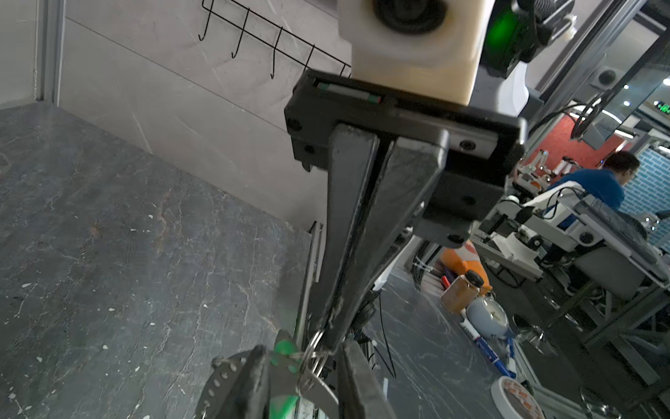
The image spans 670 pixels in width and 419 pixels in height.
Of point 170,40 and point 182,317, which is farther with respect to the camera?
point 170,40

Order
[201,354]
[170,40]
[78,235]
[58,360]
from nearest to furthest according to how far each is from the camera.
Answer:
[58,360]
[201,354]
[78,235]
[170,40]

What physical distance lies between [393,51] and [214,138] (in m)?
0.728

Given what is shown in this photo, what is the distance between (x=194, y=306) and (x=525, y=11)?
496mm

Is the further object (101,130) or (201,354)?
(101,130)

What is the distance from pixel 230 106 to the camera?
0.688 metres

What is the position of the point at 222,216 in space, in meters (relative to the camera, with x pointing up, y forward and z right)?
(-0.014, 0.648, -0.248)

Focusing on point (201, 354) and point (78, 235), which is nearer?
point (201, 354)

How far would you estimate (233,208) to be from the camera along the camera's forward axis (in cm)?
68.7

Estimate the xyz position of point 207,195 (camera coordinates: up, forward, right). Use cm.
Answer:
(3.1, 67.3, -29.6)

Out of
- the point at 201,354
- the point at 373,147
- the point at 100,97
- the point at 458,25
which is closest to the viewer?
the point at 458,25

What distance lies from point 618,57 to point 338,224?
73.3 cm

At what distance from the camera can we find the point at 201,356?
0.414 meters

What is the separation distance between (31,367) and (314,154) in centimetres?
39.8

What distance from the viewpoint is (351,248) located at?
0.119 m

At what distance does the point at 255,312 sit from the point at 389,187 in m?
0.457

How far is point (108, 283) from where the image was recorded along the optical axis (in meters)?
0.417

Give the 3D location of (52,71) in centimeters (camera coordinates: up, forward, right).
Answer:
(30.5, 63.8, -67.1)

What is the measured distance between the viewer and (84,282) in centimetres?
39.9

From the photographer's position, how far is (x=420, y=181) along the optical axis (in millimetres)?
117

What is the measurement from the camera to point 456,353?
27.34 inches

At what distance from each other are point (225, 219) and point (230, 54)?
342 millimetres

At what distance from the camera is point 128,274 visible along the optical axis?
1.445 ft
